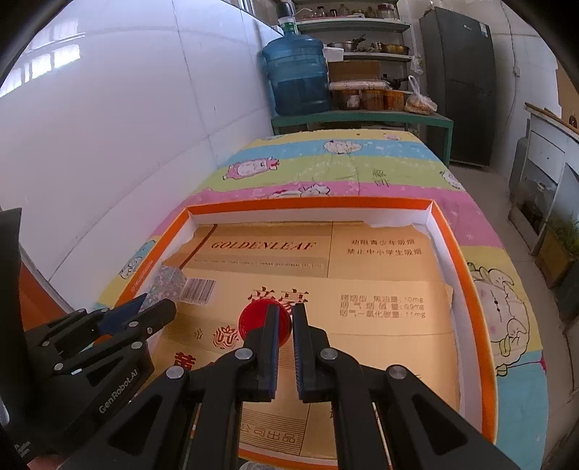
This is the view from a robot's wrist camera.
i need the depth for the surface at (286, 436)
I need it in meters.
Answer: 0.102 meters
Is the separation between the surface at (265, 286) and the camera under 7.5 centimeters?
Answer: No
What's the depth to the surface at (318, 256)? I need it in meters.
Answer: 0.207 meters
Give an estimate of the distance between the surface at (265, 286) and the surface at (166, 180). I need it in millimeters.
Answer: 306 millimeters
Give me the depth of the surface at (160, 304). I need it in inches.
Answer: 5.8 inches
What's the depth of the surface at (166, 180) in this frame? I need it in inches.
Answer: 13.8 inches
